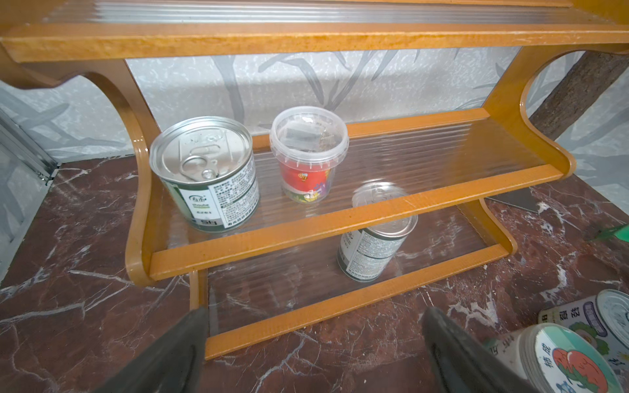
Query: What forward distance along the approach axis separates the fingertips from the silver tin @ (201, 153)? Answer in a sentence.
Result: I'd say 10.4 centimeters.
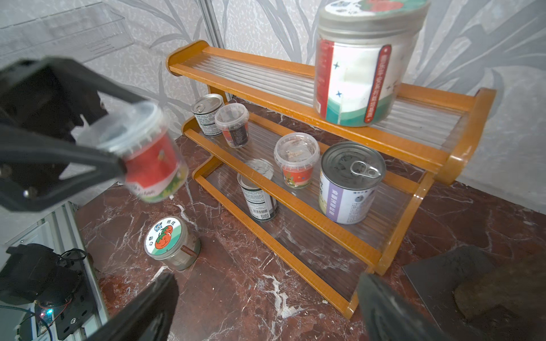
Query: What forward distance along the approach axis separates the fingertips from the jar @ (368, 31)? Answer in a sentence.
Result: I'd say 10.7 centimeters.
